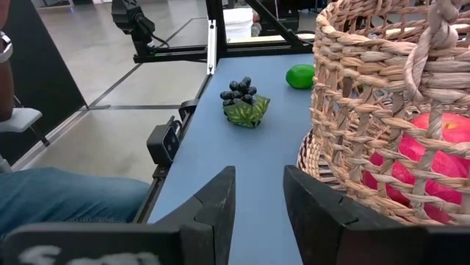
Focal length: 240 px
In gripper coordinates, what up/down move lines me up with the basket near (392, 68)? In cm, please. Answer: You'd move 4.2 centimeters up.
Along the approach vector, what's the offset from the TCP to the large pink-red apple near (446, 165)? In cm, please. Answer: About 3.0 centimeters.
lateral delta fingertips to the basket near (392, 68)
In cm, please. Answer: 8.3 centimeters right.
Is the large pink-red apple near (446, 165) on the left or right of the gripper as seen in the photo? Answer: Right, that's it.
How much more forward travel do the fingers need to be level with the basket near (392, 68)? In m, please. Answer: About 0.050 meters, forward only.
